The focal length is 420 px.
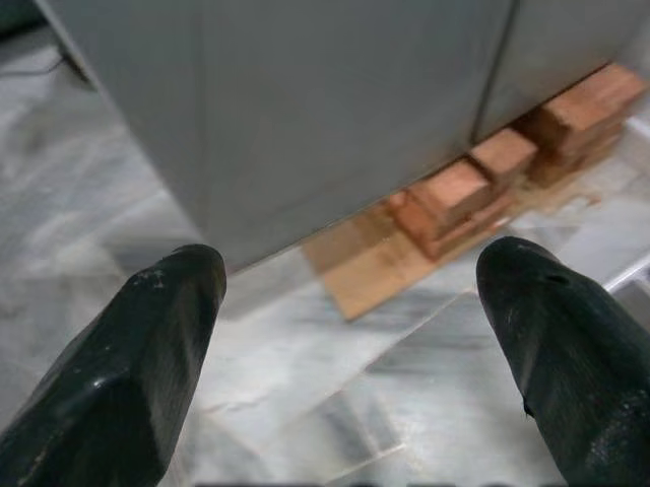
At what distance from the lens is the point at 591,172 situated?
2.965 feet

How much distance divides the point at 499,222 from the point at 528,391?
0.829 meters

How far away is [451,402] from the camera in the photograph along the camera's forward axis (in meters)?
0.694

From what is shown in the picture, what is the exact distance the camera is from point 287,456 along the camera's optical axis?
0.677 metres

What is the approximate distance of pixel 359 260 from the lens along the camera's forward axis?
84.3cm

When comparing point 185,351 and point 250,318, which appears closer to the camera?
point 185,351

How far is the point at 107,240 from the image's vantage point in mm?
925

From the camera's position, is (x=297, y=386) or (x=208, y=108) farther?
(x=297, y=386)

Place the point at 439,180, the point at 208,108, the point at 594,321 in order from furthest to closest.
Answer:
1. the point at 439,180
2. the point at 208,108
3. the point at 594,321

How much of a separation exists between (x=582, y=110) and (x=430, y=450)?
2.183ft

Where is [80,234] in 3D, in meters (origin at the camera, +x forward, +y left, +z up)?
(0.942, 0.553, 0.014)

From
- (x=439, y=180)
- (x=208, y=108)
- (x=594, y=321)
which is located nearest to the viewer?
(x=594, y=321)

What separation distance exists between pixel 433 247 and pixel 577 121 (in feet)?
1.145

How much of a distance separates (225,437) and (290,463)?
118mm

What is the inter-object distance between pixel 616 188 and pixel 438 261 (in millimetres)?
426

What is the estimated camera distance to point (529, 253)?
0.285ft

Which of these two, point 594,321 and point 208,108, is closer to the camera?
point 594,321

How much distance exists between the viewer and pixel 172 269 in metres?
0.079

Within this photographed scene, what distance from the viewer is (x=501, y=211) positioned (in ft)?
2.684

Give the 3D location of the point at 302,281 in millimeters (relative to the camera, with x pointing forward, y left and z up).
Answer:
(842, 49, -81)

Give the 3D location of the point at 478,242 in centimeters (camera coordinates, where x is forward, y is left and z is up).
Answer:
(84.2, -30.7, -0.4)

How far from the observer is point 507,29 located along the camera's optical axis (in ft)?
1.709

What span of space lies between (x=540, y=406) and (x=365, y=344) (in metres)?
0.705
